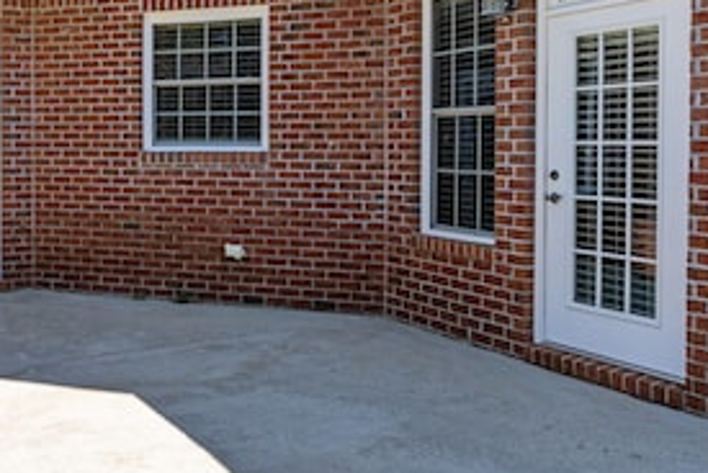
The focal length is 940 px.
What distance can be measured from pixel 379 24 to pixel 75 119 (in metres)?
2.66

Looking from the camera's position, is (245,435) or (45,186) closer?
(245,435)

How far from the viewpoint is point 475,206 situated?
6.54 m

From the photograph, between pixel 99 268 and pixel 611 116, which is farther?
pixel 99 268

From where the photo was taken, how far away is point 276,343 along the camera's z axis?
6.19 meters

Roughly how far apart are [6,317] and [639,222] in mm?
4254

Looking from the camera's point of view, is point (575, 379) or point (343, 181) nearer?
point (575, 379)

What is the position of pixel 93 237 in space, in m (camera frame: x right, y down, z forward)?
(-2.19, 0.02, 7.76)

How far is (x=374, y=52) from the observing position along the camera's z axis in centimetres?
713

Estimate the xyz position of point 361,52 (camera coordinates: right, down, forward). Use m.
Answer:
(0.05, -1.39, 7.14)

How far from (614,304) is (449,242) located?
135 centimetres

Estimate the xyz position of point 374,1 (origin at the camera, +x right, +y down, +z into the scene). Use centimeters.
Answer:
(15, -178, 713)

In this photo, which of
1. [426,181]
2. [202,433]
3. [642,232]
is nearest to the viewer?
[202,433]

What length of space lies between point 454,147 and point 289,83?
4.66 ft

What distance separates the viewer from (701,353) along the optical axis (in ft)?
16.2

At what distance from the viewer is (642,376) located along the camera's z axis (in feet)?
17.3

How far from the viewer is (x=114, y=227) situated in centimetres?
771

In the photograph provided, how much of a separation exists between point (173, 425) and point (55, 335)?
6.86 feet

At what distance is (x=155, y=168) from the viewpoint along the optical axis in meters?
7.59

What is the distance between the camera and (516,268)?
602 centimetres

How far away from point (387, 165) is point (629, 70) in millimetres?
2222

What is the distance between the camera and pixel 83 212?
7.76 m

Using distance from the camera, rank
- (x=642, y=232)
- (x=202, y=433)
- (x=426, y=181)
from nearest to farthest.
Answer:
(x=202, y=433) < (x=642, y=232) < (x=426, y=181)
